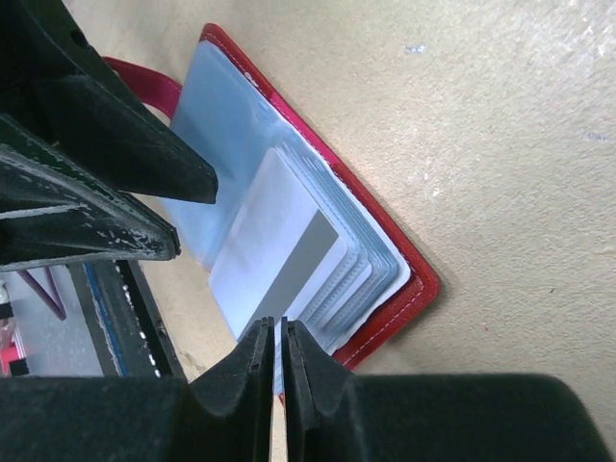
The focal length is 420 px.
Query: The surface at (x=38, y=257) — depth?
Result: 0.154 m
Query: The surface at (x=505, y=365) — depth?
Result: 0.123 m
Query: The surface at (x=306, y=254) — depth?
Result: 0.152 m
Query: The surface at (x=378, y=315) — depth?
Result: 0.139 m
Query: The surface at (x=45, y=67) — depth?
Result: 0.159 m
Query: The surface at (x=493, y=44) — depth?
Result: 0.113 m
